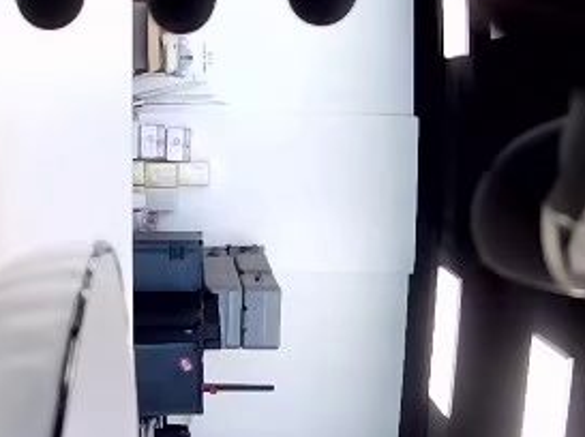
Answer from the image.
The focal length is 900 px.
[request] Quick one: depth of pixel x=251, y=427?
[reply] 4.11 m
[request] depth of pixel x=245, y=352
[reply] 4.00 m
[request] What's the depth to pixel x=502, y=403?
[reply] 3.35 m
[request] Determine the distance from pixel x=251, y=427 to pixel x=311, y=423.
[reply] 0.28 m
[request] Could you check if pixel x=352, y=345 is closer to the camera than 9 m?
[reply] Yes
